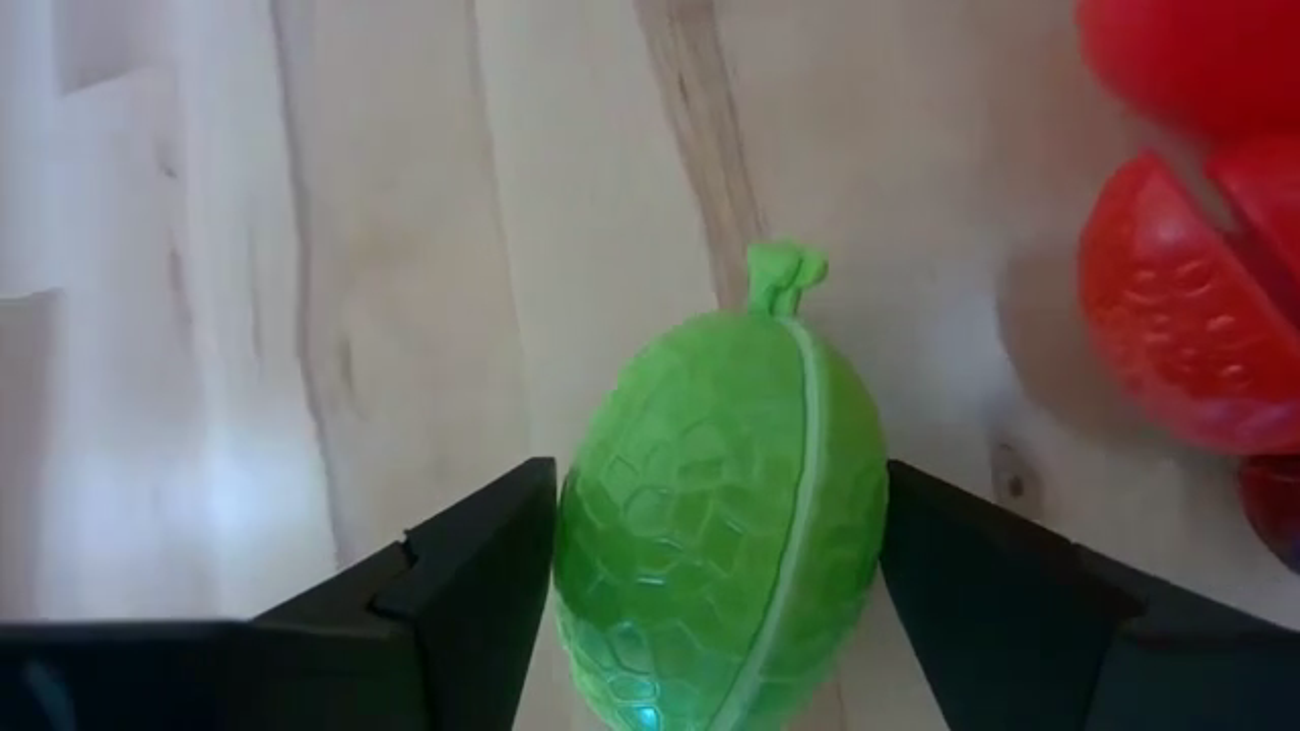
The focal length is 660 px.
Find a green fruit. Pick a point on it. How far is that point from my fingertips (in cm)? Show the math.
Where the fingertips would meet: at (716, 487), depth ≈ 11.0 cm
Green fruit: at (724, 496), depth ≈ 8.8 cm
Forward = object depth - fingertip depth = 8.8 - 11.0 = -2.2 cm
Right of the fingertips ≈ -0.1 cm
Down from the fingertips ≈ -0.3 cm
Straight-line distance = sqrt(forward^2 + right^2 + down^2) = sqrt((-2.2)^2 + (-0.1)^2 + (-0.3)^2) = 2.2 cm
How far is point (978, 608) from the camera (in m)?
0.077
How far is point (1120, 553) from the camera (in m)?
0.112
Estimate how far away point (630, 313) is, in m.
0.138
